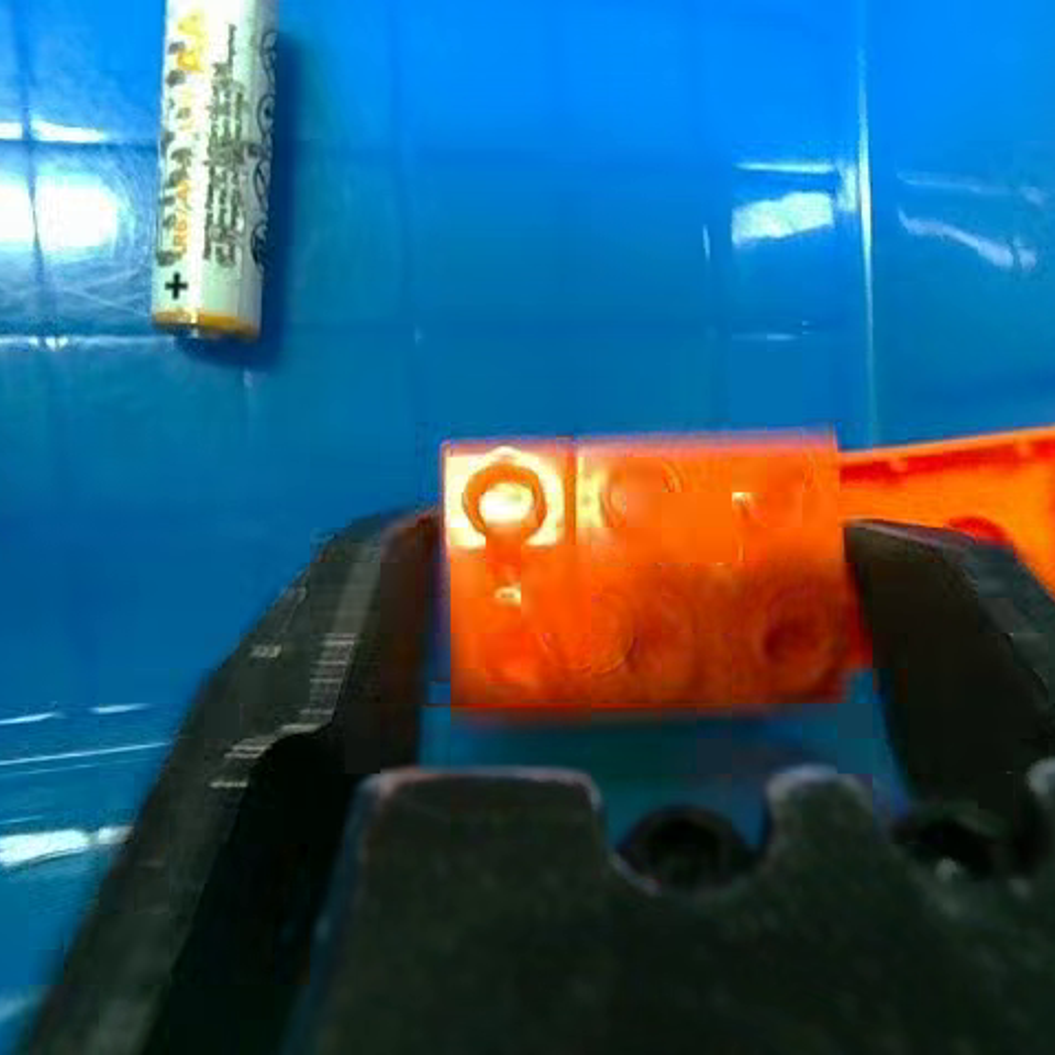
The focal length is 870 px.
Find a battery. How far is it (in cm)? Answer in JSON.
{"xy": [216, 165], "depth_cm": 11.9}
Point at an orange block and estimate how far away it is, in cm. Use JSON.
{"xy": [649, 576], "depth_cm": 10.1}
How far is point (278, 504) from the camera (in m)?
0.125
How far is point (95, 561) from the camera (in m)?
0.121
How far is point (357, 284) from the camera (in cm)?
13.1
